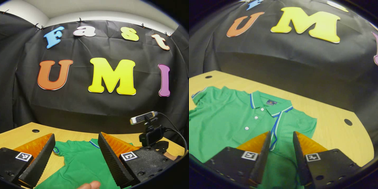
depth to the spot at (34, 88) (millimetres) ... 549
real distance the spot at (118, 91) to the spot at (84, 134) (millimetres) ... 410
the spot at (86, 117) depth estimate (millimetres) ... 542
